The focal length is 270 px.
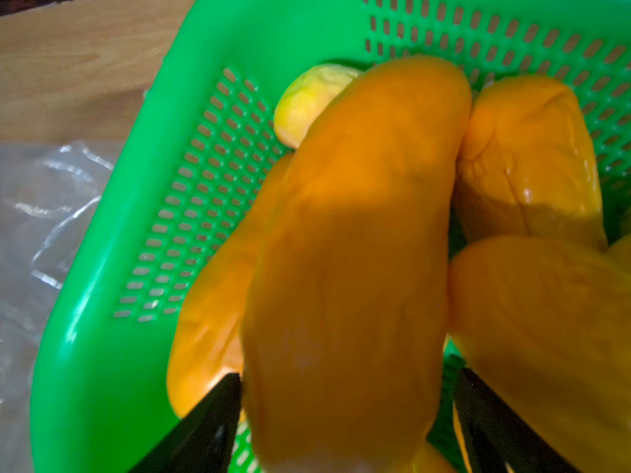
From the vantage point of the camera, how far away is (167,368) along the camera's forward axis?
162 millimetres

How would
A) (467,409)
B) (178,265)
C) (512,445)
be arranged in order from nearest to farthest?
(512,445) → (467,409) → (178,265)

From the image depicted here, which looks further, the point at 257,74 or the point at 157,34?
the point at 157,34

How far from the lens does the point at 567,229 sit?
0.092 m

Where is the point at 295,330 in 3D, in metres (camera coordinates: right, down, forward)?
(-0.005, 0.027, 0.081)

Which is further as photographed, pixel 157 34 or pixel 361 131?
pixel 157 34

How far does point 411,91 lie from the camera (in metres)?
0.096

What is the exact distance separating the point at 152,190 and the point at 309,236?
0.091 m

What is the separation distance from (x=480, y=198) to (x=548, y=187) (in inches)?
0.93

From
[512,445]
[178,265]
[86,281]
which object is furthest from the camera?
[178,265]

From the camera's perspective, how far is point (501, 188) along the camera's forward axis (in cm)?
10.2

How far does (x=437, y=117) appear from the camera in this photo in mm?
97

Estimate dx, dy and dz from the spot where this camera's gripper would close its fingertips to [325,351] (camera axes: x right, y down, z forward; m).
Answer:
(-0.007, -0.019, -0.017)

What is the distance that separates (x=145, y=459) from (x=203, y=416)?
0.014m

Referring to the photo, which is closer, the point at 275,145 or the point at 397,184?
the point at 397,184

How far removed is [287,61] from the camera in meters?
0.148

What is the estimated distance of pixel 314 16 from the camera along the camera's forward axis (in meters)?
0.131

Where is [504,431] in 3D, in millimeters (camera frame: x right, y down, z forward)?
(46, 44, 60)

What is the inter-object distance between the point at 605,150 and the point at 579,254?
0.289 feet

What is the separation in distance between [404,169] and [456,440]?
0.450 ft

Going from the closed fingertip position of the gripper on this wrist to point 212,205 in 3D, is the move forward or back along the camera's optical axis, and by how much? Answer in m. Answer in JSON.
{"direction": "forward", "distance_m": 0.064}

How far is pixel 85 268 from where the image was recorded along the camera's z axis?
0.424 ft

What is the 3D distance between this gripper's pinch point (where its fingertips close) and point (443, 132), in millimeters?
96

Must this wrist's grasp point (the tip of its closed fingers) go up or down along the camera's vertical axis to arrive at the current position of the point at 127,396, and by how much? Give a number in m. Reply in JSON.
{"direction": "down", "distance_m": 0.026}

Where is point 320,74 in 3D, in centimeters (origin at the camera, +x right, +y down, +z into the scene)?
(0.4, -8.1, 14.2)

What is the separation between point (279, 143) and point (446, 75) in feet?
0.357

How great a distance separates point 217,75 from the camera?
0.437 feet
